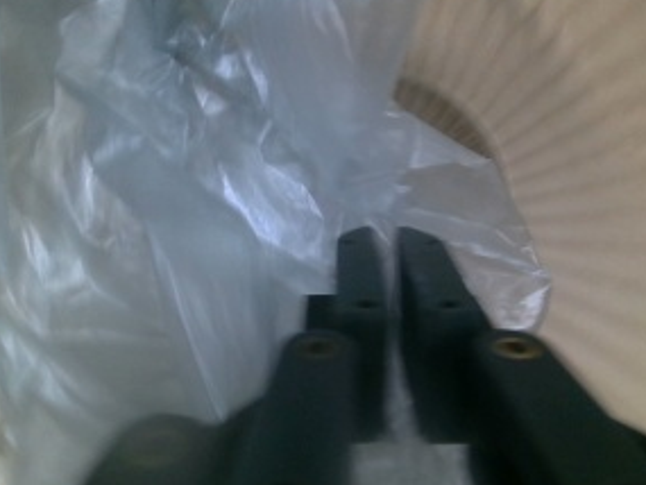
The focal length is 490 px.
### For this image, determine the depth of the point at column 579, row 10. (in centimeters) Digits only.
28.4

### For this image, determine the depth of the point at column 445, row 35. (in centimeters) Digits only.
29.7

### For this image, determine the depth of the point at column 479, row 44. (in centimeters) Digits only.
29.8

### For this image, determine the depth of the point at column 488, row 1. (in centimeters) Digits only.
29.3

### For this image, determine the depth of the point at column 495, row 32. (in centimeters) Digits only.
29.7

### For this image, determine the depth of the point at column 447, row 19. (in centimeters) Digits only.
29.5

